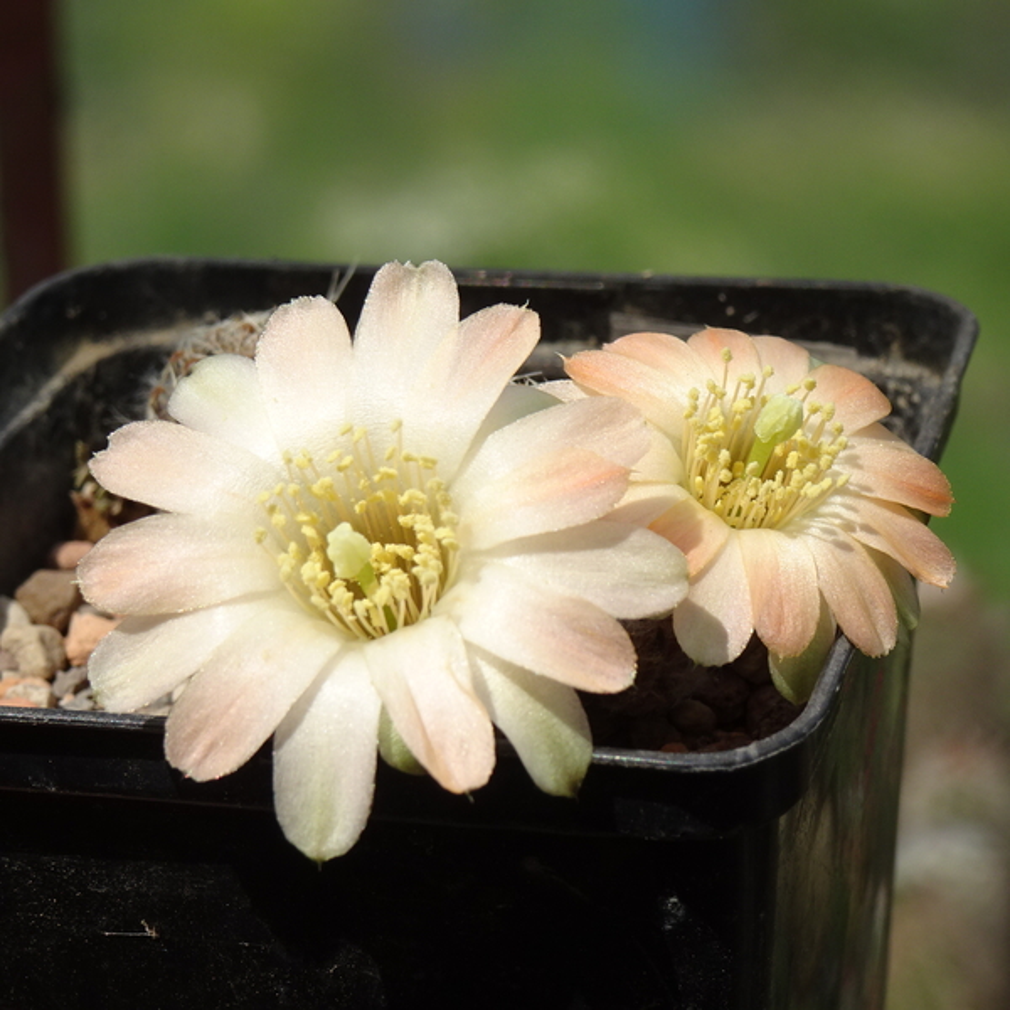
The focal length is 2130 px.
Input: What's the camera's distance to the flower petal @ [329, 760]? Reply in plain English.
Output: The camera sees the flower petal @ [329, 760] at a depth of 126 millimetres.
Input: From the camera, how far is the flower center @ [362, 534]? Reply in plain English.
Output: The z-distance from the camera to the flower center @ [362, 534] is 143 millimetres.
Input: Which is more close to camera, the brown pebble @ [49, 598] or the peach cactus flower @ [372, 556]? Reply in plain English.
Output: Of the peach cactus flower @ [372, 556] and the brown pebble @ [49, 598], the one nearer the lens is the peach cactus flower.
Input: From where the camera is, is point [288, 653] the more distant one compared to point [726, 717]? Write 1 for yes and 0 for no.
Output: 0
